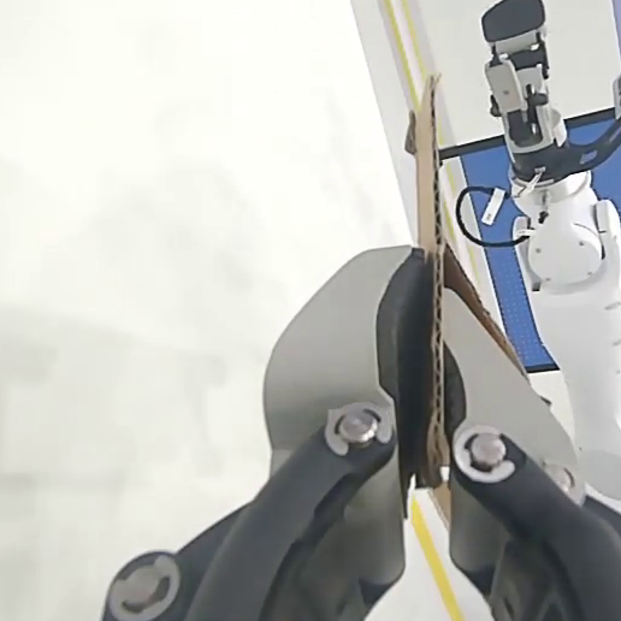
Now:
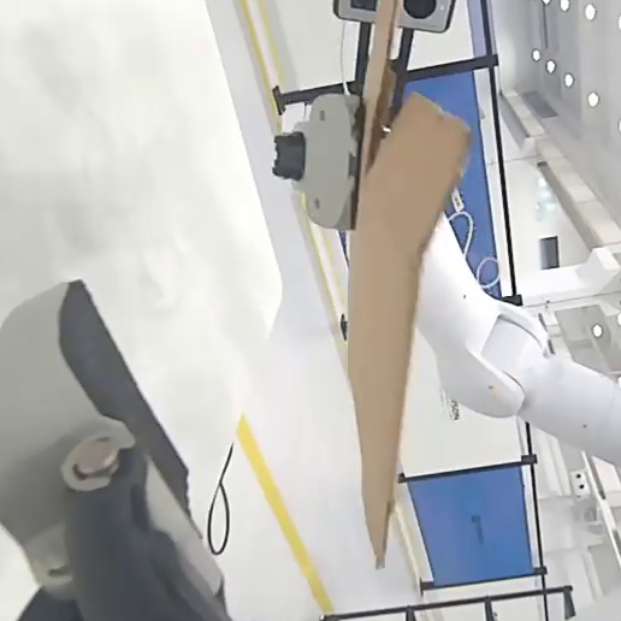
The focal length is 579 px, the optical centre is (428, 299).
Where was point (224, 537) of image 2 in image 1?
hidden
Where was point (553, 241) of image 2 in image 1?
out of view
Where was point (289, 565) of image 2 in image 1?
[438, 603]
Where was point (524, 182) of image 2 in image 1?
out of view
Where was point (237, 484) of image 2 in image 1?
hidden
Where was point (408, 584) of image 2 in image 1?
out of view
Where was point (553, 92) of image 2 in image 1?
out of view
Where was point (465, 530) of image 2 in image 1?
out of view
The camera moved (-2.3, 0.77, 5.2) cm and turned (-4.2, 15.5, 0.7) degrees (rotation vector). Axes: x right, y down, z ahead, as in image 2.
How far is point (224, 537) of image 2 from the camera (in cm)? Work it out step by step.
Same point in image 1: hidden, so can't triangulate
Depth ~ 177.5 cm
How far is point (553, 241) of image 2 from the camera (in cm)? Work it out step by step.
Same point in image 1: out of view, so can't triangulate
Depth ~ 626.3 cm
